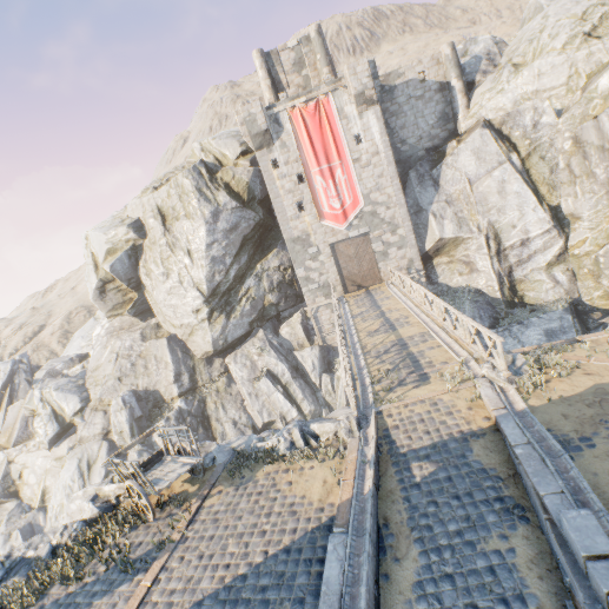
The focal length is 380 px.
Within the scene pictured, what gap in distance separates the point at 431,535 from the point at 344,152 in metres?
24.5

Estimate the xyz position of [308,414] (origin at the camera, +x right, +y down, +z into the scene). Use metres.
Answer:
(0.24, 7.99, 27.32)

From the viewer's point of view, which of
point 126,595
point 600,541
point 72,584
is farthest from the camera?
point 72,584

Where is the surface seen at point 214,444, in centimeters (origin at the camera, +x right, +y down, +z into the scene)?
(-288, 450, 1194)

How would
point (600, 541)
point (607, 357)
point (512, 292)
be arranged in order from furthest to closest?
point (512, 292) > point (607, 357) > point (600, 541)

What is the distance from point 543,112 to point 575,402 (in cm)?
2365

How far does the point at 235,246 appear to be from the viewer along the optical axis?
28.8m

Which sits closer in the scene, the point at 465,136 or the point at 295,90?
the point at 295,90

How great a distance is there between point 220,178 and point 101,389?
19.6m

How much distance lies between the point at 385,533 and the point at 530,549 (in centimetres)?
256

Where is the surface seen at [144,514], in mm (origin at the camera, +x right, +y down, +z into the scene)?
(-4212, 5505, 9689)

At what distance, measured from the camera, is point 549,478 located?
6.80 meters

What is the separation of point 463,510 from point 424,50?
74643 mm

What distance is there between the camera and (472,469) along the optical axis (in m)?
8.39

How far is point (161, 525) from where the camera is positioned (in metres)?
9.17

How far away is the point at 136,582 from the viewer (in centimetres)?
765

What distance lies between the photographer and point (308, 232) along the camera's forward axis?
2794cm

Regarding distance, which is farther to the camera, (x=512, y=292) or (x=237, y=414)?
(x=237, y=414)

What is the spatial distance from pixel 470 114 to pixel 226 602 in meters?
31.4

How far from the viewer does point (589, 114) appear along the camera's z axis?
2259cm

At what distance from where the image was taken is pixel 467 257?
2681cm

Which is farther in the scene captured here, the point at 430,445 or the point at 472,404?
the point at 472,404

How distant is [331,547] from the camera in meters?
6.85
